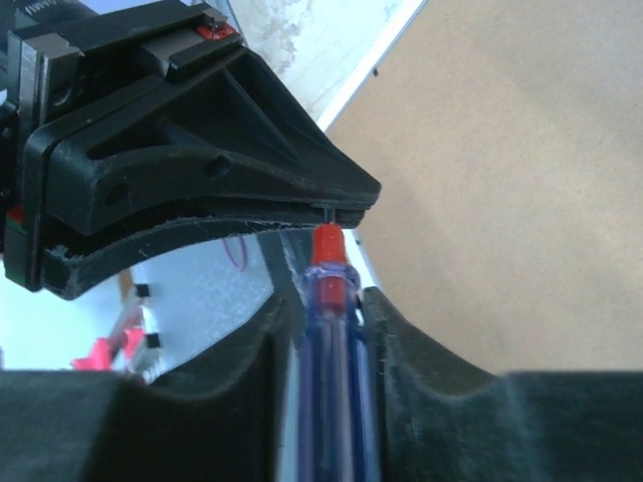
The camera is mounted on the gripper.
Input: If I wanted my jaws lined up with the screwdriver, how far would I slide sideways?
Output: Right by 0.4 cm
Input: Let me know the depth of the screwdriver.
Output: 11.3 cm
